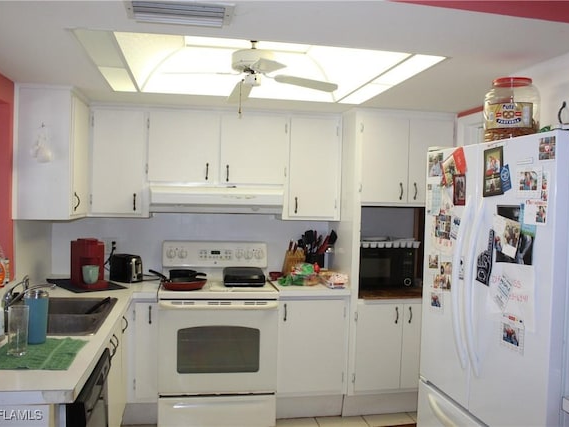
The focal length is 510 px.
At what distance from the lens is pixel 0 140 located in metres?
2.86

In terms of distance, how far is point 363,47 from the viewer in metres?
2.08

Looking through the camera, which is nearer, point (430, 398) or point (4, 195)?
point (430, 398)

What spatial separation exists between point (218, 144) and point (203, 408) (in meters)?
1.76

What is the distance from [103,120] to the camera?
3.48m

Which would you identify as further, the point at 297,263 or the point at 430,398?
the point at 297,263

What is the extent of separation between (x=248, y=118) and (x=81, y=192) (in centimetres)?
122

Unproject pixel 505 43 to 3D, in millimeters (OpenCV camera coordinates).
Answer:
(875, -673, 1993)

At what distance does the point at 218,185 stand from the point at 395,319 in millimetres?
1542

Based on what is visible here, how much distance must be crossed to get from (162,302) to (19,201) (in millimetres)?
1027

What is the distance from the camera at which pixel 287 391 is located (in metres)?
3.41

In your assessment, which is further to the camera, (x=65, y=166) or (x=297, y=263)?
(x=297, y=263)

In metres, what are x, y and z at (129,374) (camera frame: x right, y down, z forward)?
(-1.00, 1.04, 3.28)

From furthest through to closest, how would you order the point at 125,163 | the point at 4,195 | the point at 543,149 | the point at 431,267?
the point at 125,163, the point at 4,195, the point at 431,267, the point at 543,149

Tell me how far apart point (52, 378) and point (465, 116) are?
2.93m

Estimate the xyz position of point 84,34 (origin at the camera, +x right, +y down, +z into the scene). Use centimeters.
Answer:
(-81, -73, 207)

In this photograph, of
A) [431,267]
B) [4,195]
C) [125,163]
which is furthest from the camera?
[125,163]

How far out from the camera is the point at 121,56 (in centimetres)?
237

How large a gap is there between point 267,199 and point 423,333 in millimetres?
1398

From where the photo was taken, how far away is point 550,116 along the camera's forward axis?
2.22m

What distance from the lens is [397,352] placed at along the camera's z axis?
3487mm

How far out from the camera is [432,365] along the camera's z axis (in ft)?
7.69

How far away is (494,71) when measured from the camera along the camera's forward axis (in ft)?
7.86
